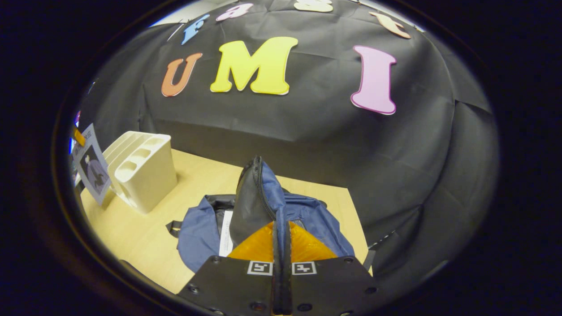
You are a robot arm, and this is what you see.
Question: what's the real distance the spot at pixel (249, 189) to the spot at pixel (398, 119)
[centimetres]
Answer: about 52.8 centimetres

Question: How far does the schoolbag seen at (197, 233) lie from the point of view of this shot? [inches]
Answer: about 9.7 inches

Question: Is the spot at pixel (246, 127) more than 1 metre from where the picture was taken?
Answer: no

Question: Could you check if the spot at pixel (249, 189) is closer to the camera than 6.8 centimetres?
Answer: no

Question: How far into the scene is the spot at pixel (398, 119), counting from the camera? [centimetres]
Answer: about 37.2 centimetres

